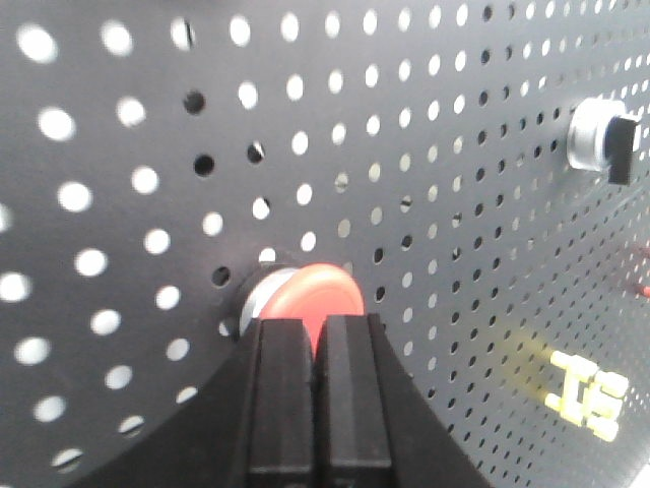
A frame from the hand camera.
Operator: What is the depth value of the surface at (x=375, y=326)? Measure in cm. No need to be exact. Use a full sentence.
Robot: The camera sees the surface at (x=375, y=326) at a depth of 10 centimetres.
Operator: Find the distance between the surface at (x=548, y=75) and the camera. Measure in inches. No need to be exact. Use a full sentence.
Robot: The z-distance from the camera to the surface at (x=548, y=75) is 9 inches.
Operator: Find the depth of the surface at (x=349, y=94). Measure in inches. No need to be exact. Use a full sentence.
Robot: From where the picture was taken, the surface at (x=349, y=94) is about 6 inches away.
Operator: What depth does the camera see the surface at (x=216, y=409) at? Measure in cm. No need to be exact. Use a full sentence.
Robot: In camera coordinates, the surface at (x=216, y=409) has a depth of 8 centimetres.
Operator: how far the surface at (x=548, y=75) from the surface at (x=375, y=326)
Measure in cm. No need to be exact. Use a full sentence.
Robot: From the surface at (x=548, y=75) to the surface at (x=375, y=326) it is 18 centimetres.
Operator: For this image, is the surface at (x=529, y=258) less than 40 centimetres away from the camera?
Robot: yep
